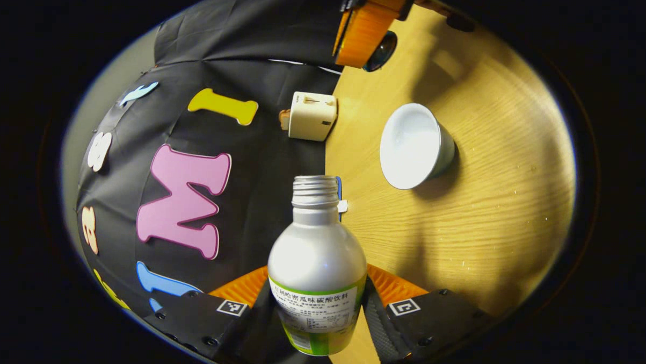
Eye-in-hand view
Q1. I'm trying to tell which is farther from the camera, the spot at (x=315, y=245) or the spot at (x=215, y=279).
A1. spot at (x=215, y=279)

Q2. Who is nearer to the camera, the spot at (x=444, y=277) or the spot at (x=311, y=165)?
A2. spot at (x=444, y=277)

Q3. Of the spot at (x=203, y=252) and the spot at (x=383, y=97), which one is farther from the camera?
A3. spot at (x=203, y=252)

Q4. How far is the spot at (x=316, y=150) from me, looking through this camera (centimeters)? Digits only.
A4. 66.7

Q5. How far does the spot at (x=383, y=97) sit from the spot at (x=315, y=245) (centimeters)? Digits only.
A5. 29.5

